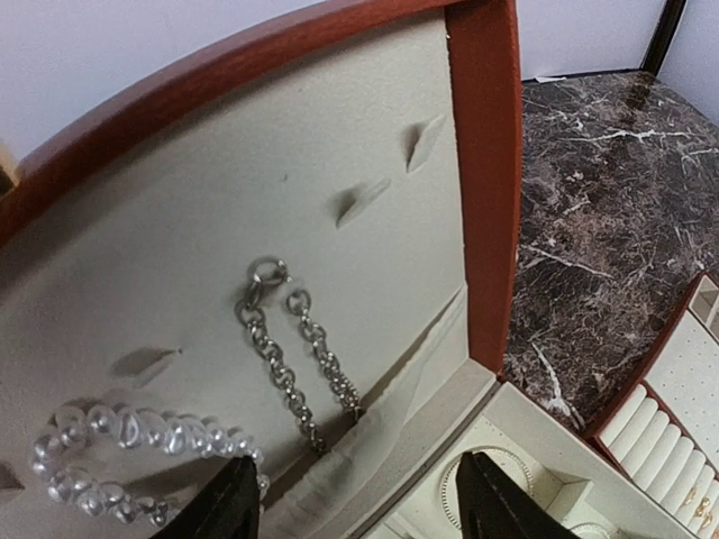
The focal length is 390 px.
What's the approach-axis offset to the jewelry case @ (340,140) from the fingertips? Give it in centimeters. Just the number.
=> 1.7
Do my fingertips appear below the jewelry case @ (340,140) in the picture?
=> yes
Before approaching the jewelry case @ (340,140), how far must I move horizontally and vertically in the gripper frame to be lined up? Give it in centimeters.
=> 0.4 to the left; 8.0 up
